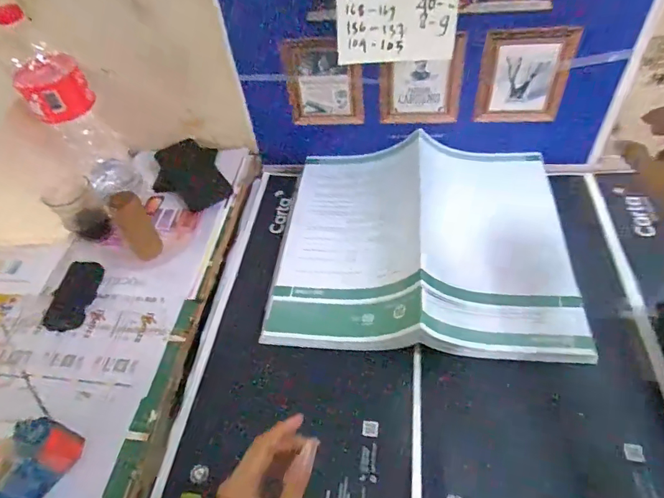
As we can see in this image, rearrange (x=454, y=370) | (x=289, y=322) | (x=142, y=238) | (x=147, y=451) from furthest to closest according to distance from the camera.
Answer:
(x=142, y=238) → (x=289, y=322) → (x=454, y=370) → (x=147, y=451)

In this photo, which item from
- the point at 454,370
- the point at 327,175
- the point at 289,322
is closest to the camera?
the point at 454,370

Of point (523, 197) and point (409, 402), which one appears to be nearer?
point (409, 402)

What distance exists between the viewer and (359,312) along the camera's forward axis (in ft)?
1.959

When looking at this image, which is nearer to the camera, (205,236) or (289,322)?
(289,322)

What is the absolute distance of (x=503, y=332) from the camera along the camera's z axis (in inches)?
21.57

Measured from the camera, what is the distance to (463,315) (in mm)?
556

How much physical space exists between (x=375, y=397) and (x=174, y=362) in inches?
9.99

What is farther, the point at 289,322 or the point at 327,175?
the point at 327,175

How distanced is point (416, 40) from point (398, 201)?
0.240 metres

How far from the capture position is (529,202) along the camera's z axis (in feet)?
2.346

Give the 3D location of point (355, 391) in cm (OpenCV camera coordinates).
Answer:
(2.9, 17.6, 55.2)

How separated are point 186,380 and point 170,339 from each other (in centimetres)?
5.7

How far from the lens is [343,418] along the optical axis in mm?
531

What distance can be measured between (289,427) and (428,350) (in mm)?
235

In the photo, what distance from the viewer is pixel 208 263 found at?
666 millimetres

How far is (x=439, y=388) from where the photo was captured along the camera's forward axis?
0.546 metres

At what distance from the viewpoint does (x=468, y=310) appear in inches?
22.10

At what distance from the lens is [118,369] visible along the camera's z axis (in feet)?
1.852

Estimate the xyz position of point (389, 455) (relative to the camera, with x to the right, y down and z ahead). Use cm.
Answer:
(6.5, 23.1, 50.1)

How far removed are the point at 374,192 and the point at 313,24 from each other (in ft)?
0.901

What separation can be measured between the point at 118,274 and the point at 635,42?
2.664 feet

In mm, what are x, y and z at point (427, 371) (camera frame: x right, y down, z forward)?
(119, 153, 558)
